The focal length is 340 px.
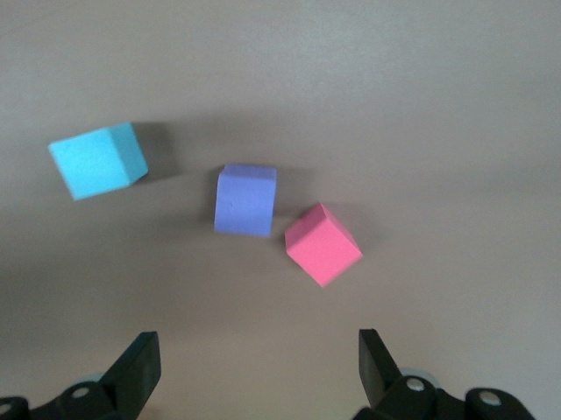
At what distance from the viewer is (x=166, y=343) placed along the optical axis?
1.570ft

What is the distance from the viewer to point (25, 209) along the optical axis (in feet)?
1.339

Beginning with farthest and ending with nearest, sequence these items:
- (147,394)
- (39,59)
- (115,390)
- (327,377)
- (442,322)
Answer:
(327,377) → (442,322) → (39,59) → (147,394) → (115,390)

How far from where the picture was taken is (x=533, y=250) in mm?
439

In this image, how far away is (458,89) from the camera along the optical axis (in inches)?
14.55

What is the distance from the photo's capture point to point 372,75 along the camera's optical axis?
36.3cm

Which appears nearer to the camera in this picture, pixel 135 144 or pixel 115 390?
pixel 115 390

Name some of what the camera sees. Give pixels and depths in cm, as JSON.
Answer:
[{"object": "red cube", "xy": [322, 244], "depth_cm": 36.8}]

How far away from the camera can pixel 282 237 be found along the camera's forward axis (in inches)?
16.83

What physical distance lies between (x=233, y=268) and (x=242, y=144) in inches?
6.29

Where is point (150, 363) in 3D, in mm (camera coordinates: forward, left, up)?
(139, 55, -63)

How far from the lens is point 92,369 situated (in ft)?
1.615

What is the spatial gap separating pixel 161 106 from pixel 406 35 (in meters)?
0.271

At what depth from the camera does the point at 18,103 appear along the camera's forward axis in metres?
0.367

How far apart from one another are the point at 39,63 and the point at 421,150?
0.426 metres

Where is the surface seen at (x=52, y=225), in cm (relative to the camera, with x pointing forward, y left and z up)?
(41.5, 28.5, -1.7)

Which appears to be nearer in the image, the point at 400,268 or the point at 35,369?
the point at 400,268

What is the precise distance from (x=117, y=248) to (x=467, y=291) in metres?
0.466
